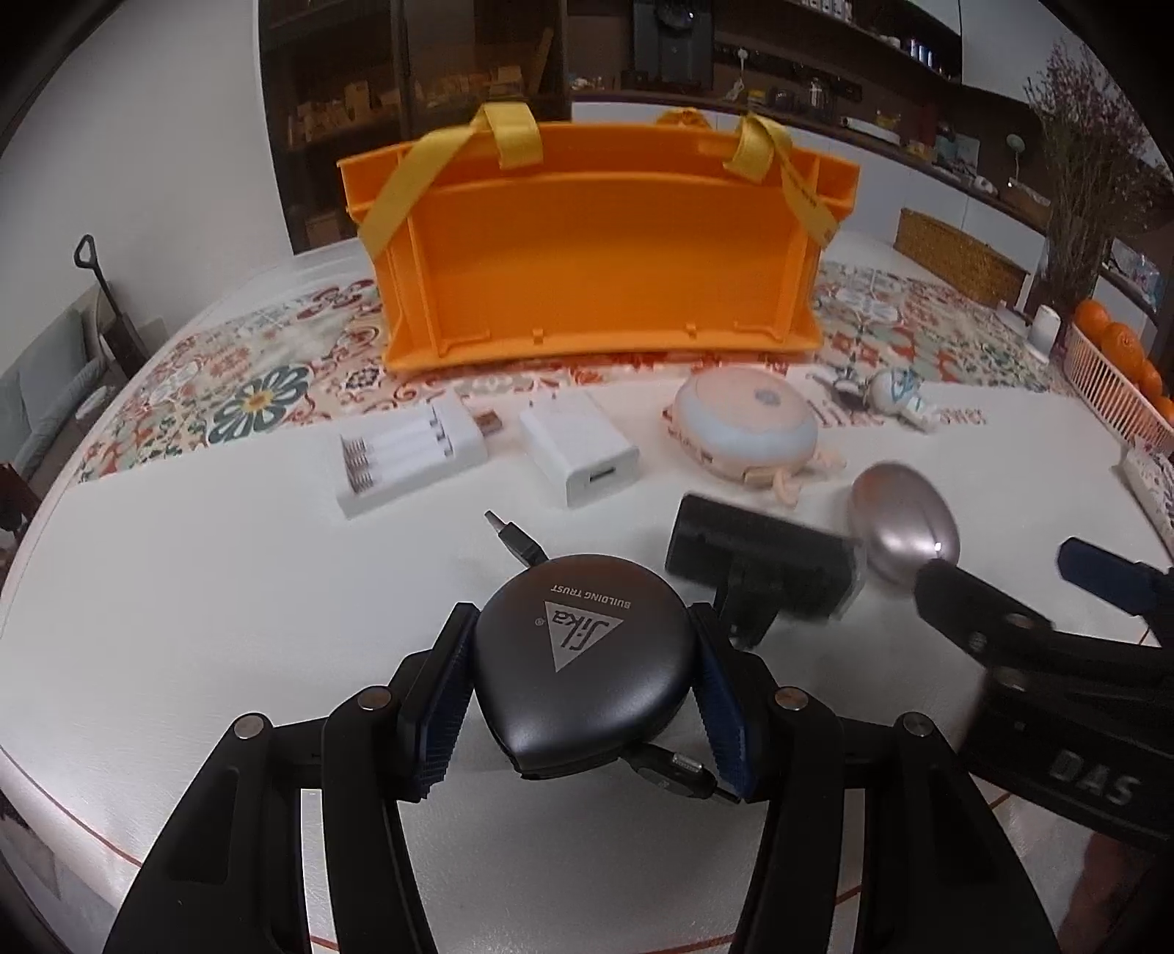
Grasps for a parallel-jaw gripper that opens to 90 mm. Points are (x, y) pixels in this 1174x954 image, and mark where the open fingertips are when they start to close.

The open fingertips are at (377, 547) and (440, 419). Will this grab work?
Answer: No

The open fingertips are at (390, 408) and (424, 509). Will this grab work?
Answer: No

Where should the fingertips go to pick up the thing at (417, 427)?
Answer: [[326, 475], [495, 444]]

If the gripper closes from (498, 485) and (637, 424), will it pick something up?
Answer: Yes

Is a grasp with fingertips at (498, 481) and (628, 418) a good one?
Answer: Yes

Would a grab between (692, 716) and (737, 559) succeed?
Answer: No

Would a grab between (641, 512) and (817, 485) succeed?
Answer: No

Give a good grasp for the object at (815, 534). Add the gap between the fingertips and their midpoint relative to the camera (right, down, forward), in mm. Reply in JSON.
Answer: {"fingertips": [[644, 560], [861, 610]], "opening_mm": 87, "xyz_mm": [64, 32, 153]}

